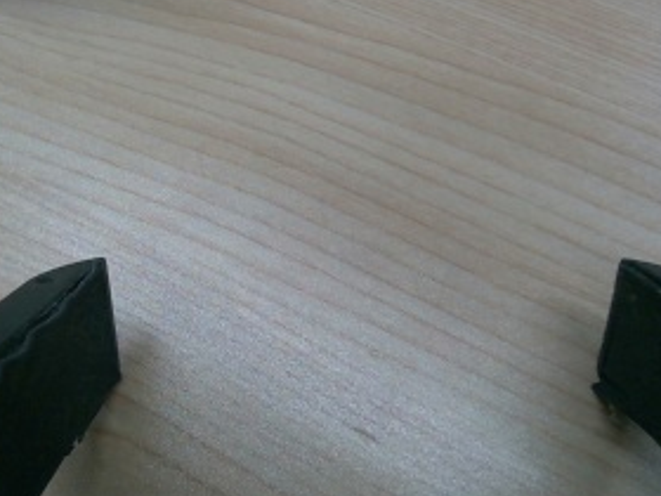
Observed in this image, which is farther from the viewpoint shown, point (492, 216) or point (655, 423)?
point (492, 216)

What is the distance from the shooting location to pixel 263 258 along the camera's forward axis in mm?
105

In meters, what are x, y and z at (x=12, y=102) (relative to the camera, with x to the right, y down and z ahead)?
(-0.078, -0.036, 0.122)

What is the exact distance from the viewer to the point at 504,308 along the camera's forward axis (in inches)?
4.01

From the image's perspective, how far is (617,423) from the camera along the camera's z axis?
9.3 cm

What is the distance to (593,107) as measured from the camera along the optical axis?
0.13 metres

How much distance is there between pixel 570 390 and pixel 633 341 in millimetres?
21

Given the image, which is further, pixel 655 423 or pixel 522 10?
pixel 522 10

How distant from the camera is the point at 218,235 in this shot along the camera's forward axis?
107 mm

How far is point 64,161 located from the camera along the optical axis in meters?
0.12

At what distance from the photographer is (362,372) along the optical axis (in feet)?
0.31

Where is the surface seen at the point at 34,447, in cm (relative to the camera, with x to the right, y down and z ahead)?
(-3.6, 2.4, 6.0)

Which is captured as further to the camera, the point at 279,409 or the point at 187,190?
the point at 187,190

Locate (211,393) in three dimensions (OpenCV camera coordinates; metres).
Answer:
(-0.022, 0.026, 0.093)

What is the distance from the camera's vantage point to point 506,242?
0.11 m

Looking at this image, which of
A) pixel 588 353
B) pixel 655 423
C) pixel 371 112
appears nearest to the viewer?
pixel 655 423

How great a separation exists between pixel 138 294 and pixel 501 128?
0.09 m

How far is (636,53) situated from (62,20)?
153 mm

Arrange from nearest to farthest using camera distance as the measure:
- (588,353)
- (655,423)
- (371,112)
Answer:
(655,423) < (588,353) < (371,112)

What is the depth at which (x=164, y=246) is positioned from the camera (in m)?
0.11

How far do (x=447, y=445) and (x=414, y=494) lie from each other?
0.40 inches

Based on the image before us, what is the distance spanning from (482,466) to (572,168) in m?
0.07
